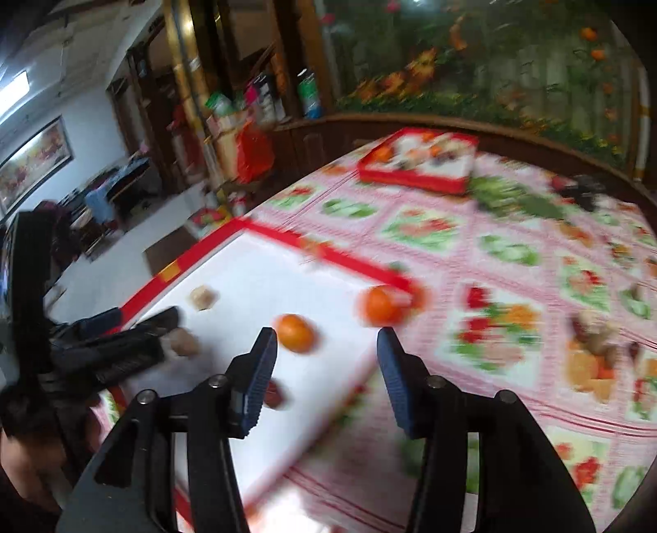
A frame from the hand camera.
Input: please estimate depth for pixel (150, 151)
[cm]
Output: 251.3 centimetres
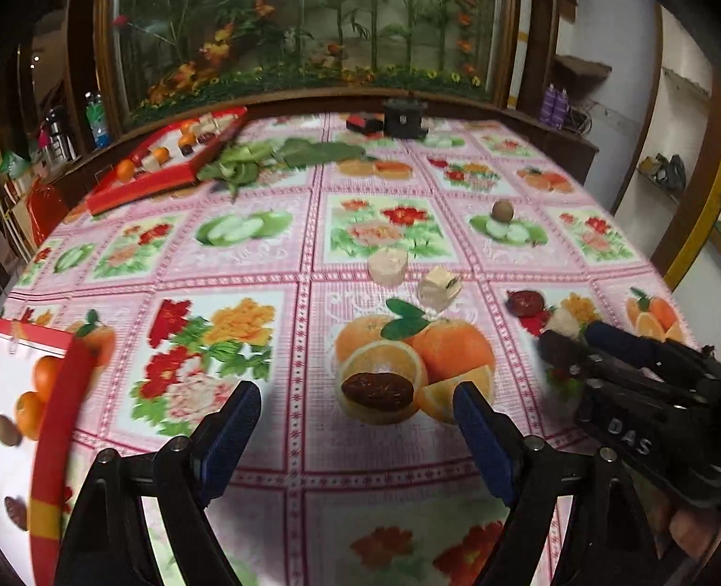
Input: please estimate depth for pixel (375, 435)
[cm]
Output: 11.2 centimetres
